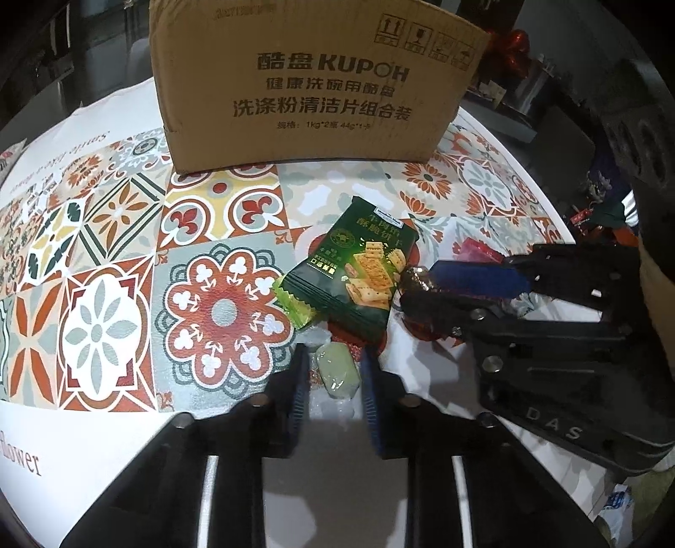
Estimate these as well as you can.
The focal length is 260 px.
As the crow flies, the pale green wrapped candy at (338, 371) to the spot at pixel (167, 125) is 189 millimeters.
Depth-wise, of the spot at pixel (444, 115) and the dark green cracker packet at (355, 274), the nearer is the dark green cracker packet at (355, 274).
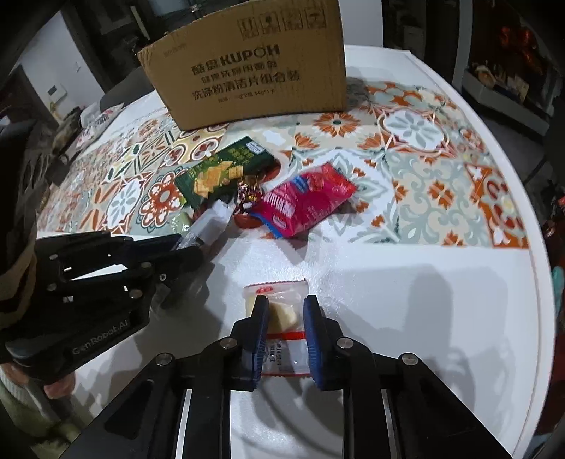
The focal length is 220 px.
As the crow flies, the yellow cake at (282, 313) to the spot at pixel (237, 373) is 59 millimeters.
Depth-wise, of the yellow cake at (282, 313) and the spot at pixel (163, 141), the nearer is the yellow cake at (282, 313).
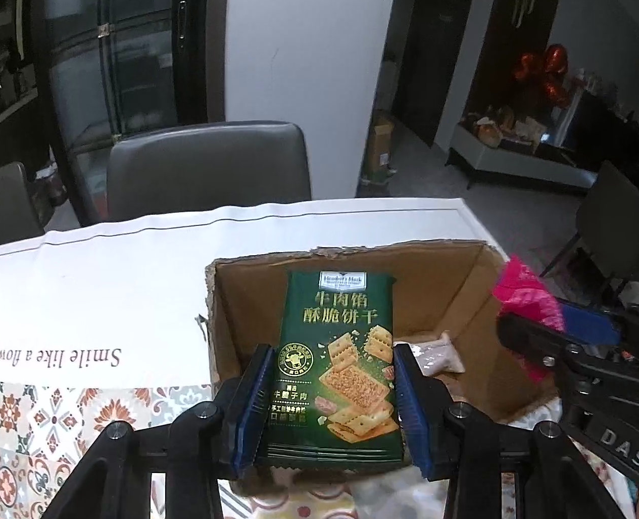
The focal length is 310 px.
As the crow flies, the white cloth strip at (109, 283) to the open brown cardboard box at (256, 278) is 289 millimeters.
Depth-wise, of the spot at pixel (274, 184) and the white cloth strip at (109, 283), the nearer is the white cloth strip at (109, 283).
